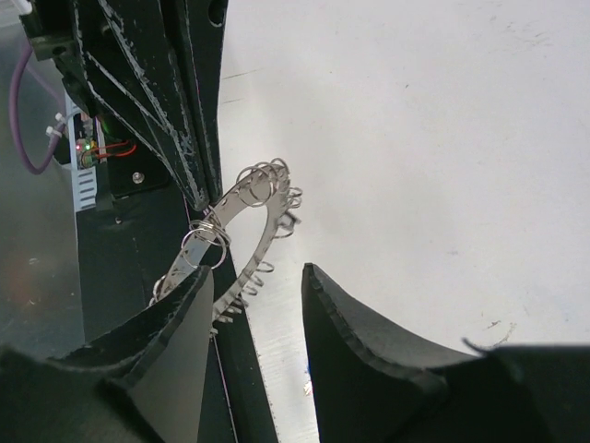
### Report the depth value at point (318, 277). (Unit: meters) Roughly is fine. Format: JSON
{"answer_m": 0.13}

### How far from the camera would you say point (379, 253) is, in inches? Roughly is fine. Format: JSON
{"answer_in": 17}

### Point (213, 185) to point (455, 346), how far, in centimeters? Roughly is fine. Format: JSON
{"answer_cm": 32}

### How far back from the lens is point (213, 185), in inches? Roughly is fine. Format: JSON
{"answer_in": 7}

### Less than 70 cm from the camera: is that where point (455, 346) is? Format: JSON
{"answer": true}

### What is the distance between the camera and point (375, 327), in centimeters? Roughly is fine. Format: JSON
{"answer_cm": 9}

